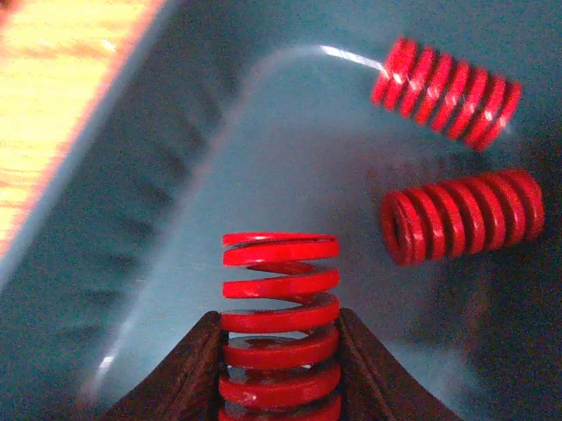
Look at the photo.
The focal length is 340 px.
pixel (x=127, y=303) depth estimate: 14.8 centimetres
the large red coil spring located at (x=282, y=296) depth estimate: 8.4 centimetres
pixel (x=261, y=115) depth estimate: 16.5 centimetres
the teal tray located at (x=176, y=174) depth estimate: 14.9 centimetres
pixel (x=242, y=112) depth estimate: 16.5 centimetres
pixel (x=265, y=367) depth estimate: 7.5 centimetres
